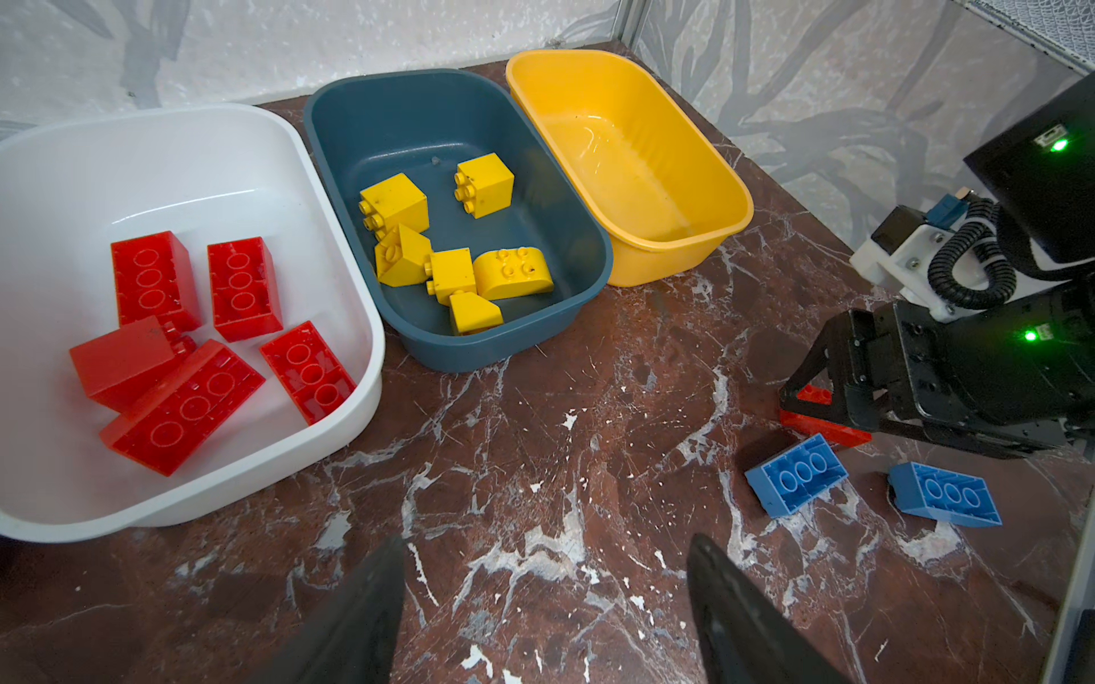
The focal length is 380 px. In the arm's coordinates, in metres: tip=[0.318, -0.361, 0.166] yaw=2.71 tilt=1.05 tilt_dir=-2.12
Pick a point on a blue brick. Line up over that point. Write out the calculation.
Blue brick: pixel (797, 473)
Spot straight below the gripper: (489, 586)
Error right in the image ≈ 0.208 m
Error up in the image ≈ 0.060 m
Image right, in the arm's axes = (cos(yaw), sin(yaw)) = (cos(2.71), sin(2.71)) = (-0.908, 0.418)
Image up, in the arm's axes = (-sin(yaw), cos(yaw)) = (-0.418, -0.908)
Move = error right · image right + error up · image up = 0.208 · (-0.908, 0.418) + 0.060 · (-0.418, -0.908) = (-0.214, 0.032) m
Goal = tip + move = (0.318, -0.361) + (-0.214, 0.032) = (0.104, -0.329) m
Length of the move = √((-0.214)² + 0.032²) = 0.216 m
Already lined up (within 0.02 m)? 0.216 ≥ 0.02, so no
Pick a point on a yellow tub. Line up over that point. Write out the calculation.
Yellow tub: pixel (622, 149)
Spot straight below the gripper: (489, 586)
Error right in the image ≈ 0.122 m
Error up in the image ≈ 0.399 m
Image right, in the arm's axes = (cos(yaw), sin(yaw)) = (cos(2.71), sin(2.71)) = (-0.908, 0.418)
Image up, in the arm's axes = (-sin(yaw), cos(yaw)) = (-0.418, -0.908)
Move = error right · image right + error up · image up = 0.122 · (-0.908, 0.418) + 0.399 · (-0.418, -0.908) = (-0.278, -0.311) m
Goal = tip + move = (0.318, -0.361) + (-0.278, -0.311) = (0.040, -0.672) m
Length of the move = √((-0.278)² + (-0.311)²) = 0.417 m
Already lined up (within 0.02 m)? 0.417 ≥ 0.02, so no
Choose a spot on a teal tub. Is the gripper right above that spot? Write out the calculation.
Teal tub: pixel (415, 107)
Spot straight below the gripper: (489, 586)
Error right in the image ≈ -0.092 m
Error up in the image ≈ 0.339 m
Image right, in the arm's axes = (cos(yaw), sin(yaw)) = (cos(2.71), sin(2.71)) = (-0.908, 0.418)
Image up, in the arm's axes = (-sin(yaw), cos(yaw)) = (-0.418, -0.908)
Move = error right · image right + error up · image up = -0.092 · (-0.908, 0.418) + 0.339 · (-0.418, -0.908) = (-0.058, -0.346) m
Goal = tip + move = (0.318, -0.361) + (-0.058, -0.346) = (0.260, -0.707) m
Length of the move = √((-0.058)² + (-0.346)²) = 0.351 m
Lined up (within 0.02 m)? 0.351 ≥ 0.02, so no
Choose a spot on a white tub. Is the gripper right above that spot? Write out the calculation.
White tub: pixel (177, 149)
Spot straight below the gripper: (489, 586)
Error right in the image ≈ -0.236 m
Error up in the image ≈ 0.243 m
Image right, in the arm's axes = (cos(yaw), sin(yaw)) = (cos(2.71), sin(2.71)) = (-0.908, 0.418)
Image up, in the arm's axes = (-sin(yaw), cos(yaw)) = (-0.418, -0.908)
Move = error right · image right + error up · image up = -0.236 · (-0.908, 0.418) + 0.243 · (-0.418, -0.908) = (0.113, -0.319) m
Goal = tip + move = (0.318, -0.361) + (0.113, -0.319) = (0.431, -0.680) m
Length of the move = √(0.113² + (-0.319)²) = 0.338 m
Lined up (within 0.02 m)? 0.338 ≥ 0.02, so no
